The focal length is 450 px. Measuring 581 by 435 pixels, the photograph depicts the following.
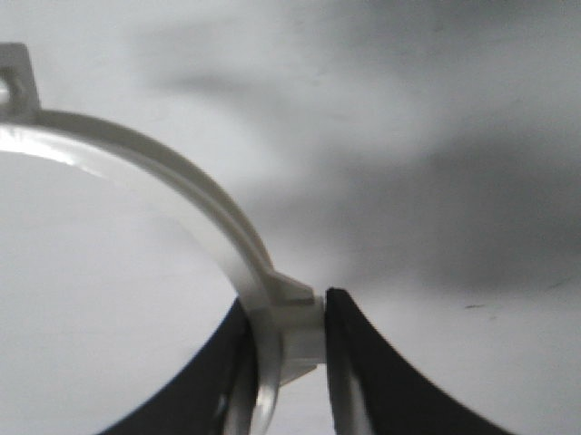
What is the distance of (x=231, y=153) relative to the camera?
168mm

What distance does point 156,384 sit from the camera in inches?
8.27

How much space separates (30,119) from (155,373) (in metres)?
0.15

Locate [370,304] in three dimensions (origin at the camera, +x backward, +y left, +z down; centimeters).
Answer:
(-18.6, -3.5, 4.1)

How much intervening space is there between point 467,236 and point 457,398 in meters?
0.08

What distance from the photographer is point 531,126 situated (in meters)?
0.16

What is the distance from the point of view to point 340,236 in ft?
0.58

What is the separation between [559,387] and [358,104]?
15.0 cm

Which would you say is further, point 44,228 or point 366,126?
point 44,228

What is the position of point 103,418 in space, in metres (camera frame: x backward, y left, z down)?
(-0.220, 0.090, 0.103)

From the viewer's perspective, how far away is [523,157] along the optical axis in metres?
0.16

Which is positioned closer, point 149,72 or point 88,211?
point 149,72

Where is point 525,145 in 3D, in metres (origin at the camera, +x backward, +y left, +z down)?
(-0.158, -0.083, -0.022)

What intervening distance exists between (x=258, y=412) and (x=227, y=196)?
0.05 metres

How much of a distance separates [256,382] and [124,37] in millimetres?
127

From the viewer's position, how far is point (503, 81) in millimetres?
151

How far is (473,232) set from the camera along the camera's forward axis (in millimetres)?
172

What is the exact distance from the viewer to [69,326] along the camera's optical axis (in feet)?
0.66

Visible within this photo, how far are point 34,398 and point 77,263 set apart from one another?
0.08 meters

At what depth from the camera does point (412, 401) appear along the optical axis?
2.69 inches

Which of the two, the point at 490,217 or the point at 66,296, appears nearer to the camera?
the point at 490,217
